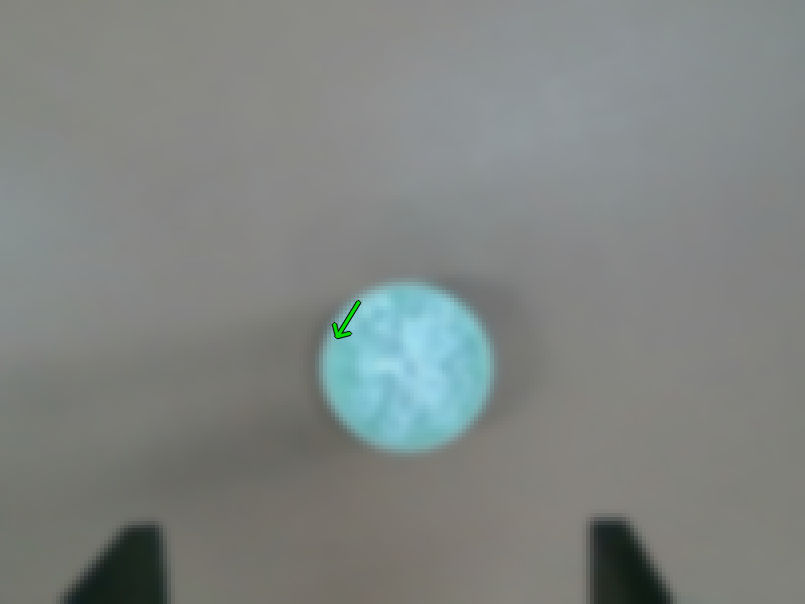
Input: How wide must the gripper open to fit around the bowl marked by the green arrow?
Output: 13.5 centimetres.
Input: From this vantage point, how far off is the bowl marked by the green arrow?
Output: 57.9 centimetres.
